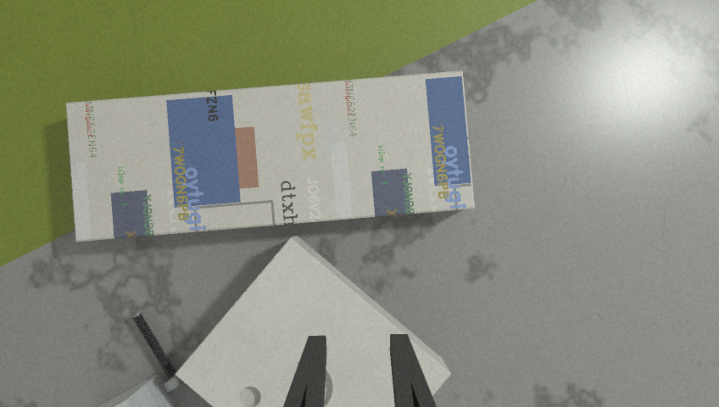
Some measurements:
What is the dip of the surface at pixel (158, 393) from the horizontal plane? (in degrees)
90
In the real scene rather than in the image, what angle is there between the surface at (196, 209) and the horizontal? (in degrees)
0
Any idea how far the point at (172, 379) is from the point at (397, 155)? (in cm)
16
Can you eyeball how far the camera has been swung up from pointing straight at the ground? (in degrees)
1
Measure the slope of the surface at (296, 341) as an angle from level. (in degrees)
0
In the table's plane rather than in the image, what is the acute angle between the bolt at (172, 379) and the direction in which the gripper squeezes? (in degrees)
60
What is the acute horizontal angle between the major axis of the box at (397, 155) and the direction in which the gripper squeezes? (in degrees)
4
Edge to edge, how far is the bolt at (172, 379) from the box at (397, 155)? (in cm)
4
